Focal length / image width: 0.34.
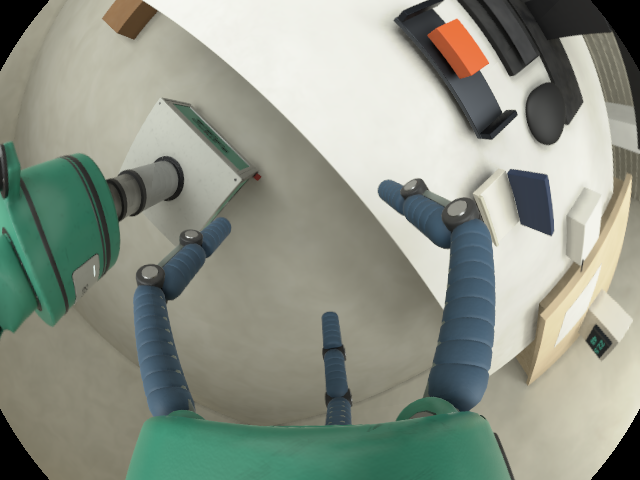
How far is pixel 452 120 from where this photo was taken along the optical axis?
0.304m

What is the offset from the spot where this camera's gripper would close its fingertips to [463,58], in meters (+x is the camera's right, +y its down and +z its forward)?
(0.220, -0.279, 0.026)

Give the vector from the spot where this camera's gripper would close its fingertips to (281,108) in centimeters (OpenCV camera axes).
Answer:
(-5.5, -21.6, 13.1)

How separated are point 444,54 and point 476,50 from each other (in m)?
0.058

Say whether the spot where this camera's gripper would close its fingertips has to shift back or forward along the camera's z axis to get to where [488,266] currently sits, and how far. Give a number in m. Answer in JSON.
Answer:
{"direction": "back", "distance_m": 0.117}

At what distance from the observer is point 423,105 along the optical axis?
29.6 centimetres

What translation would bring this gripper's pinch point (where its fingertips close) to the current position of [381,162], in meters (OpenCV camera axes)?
(0.109, -0.139, 0.174)

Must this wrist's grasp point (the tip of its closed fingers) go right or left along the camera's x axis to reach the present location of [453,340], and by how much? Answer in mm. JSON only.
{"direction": "right", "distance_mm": 37}

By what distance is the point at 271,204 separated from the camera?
3.744 feet

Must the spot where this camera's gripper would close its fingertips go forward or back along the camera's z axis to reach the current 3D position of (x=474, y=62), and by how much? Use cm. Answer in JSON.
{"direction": "forward", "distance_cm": 2.6}

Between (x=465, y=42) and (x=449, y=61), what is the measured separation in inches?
1.85

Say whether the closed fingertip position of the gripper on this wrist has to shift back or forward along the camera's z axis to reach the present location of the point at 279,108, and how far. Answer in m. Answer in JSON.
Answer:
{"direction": "forward", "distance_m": 0.131}

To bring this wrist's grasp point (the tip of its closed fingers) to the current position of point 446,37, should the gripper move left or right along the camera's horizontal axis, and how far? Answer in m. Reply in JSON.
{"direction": "right", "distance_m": 0.190}

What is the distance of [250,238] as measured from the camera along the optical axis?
1.223m

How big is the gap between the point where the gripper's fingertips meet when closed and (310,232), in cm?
105.5

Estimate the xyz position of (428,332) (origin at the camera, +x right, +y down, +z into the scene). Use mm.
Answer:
(977, 833, 1675)

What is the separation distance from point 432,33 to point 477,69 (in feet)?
0.289

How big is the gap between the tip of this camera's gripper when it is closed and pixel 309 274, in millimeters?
1194

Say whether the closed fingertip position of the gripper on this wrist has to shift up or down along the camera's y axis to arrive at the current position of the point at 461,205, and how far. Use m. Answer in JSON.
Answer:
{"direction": "up", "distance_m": 0.021}

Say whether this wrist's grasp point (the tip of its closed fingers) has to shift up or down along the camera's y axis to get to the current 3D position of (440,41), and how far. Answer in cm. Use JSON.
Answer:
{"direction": "up", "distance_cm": 30.8}
